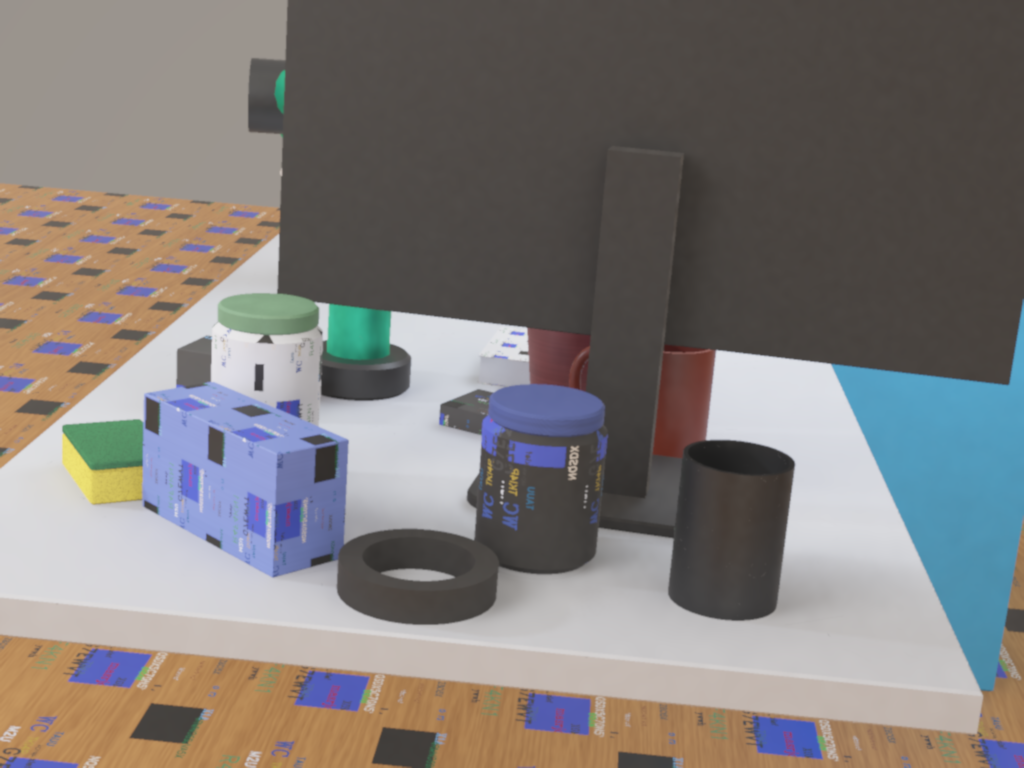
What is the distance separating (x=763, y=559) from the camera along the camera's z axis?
106.6 centimetres

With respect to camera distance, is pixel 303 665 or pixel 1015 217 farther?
pixel 1015 217

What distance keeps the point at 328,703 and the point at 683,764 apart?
496 mm

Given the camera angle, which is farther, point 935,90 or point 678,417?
point 678,417

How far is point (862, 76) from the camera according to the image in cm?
117.5

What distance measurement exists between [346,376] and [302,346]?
286 millimetres

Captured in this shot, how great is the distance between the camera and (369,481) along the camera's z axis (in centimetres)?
128.3

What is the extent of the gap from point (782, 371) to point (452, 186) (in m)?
0.584

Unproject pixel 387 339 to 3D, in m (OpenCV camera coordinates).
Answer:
(-0.118, -0.042, 1.515)

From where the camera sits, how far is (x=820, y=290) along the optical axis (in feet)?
4.008

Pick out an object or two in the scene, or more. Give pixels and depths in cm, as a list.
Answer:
- jar [541, 478]: 109.9 cm
- sponge [105, 459]: 118.8 cm

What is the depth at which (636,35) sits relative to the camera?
1199mm

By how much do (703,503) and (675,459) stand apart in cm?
30.5

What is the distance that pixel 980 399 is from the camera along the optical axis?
7.524 feet

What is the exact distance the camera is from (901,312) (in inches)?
47.80

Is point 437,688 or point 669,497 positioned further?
point 437,688

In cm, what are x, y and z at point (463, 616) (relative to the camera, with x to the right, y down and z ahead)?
(-3.1, 15.1, 103.9)

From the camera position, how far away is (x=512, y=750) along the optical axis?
2.136m
